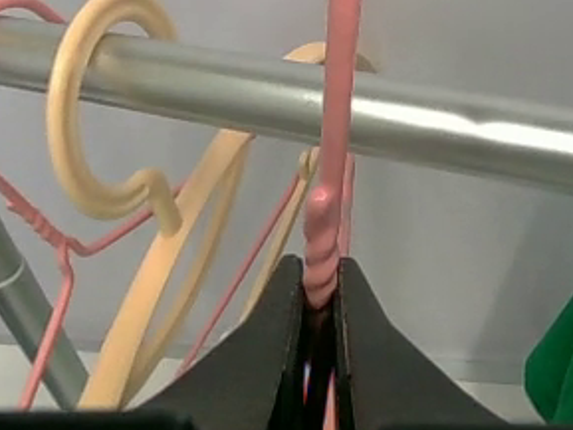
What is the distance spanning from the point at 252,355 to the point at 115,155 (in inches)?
19.14

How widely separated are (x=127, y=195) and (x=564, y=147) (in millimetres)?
122

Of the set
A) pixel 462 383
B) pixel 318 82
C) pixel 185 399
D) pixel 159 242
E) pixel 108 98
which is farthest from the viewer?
pixel 462 383

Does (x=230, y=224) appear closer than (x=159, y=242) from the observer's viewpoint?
No

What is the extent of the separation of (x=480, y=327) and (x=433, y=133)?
52.9cm

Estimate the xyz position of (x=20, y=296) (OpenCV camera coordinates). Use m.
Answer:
(-0.117, 0.035, 0.345)

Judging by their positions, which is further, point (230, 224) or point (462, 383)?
point (462, 383)

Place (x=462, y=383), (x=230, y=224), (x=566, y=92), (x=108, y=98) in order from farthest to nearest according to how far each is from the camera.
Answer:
1. (x=462, y=383)
2. (x=230, y=224)
3. (x=566, y=92)
4. (x=108, y=98)

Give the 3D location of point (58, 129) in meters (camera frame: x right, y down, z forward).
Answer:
(-0.053, -0.020, 0.181)

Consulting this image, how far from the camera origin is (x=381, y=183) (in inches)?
21.58

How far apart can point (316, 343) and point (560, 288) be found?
1.820 feet

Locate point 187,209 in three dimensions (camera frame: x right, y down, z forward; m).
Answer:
(-0.034, -0.003, 0.262)

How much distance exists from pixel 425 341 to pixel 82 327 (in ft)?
1.075

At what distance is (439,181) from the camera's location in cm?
53.8

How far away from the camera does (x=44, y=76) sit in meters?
0.205

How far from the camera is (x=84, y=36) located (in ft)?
0.617

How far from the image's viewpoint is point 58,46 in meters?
0.203

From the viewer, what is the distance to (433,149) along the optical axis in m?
0.171

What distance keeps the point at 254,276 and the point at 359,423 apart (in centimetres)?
58.3

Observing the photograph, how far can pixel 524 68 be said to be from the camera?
450 millimetres

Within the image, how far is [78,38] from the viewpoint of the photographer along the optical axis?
18.6 cm

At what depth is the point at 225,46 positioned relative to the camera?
471mm

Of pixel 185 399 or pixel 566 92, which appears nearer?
pixel 185 399
